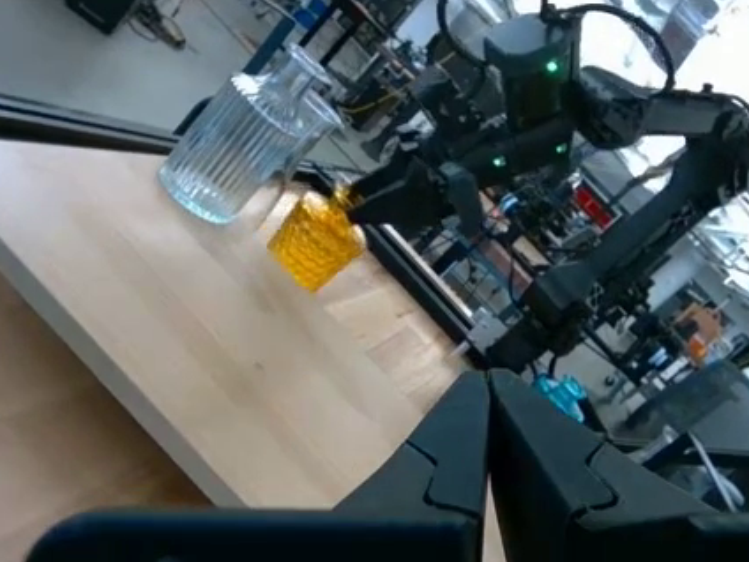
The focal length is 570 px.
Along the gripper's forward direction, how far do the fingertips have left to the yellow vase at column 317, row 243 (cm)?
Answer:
40.0 cm
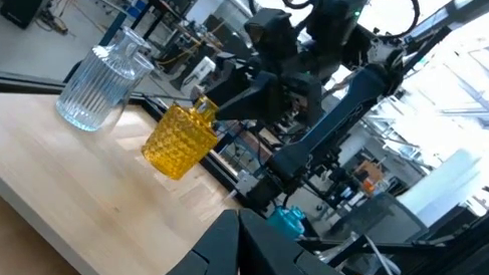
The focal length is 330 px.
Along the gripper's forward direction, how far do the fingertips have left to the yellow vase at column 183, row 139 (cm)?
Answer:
28.2 cm
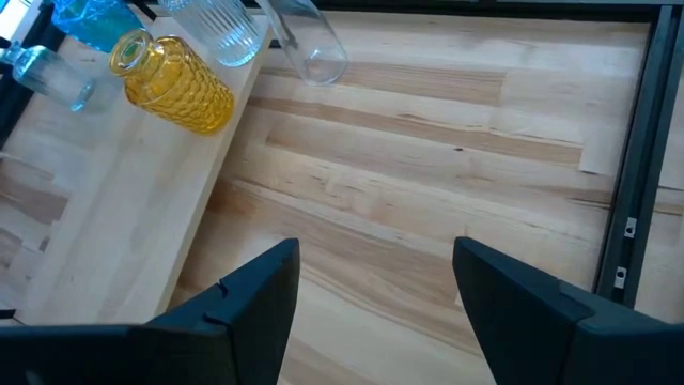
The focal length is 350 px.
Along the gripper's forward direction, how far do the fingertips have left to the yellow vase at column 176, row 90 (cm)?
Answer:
21.7 cm
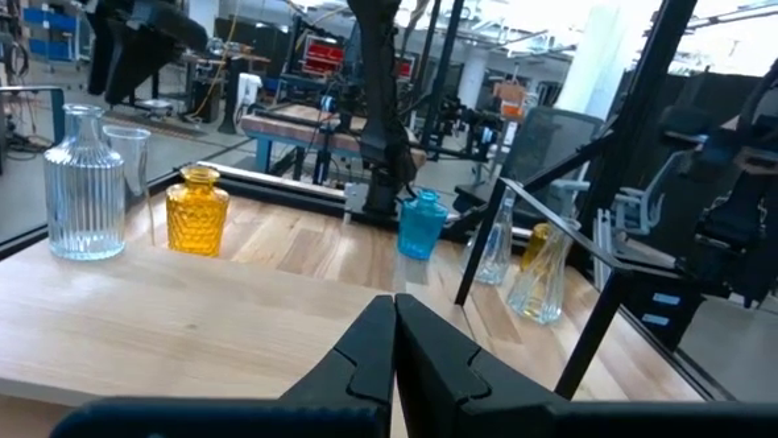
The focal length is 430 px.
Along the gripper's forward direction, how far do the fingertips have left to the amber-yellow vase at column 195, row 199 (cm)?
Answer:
38.7 cm
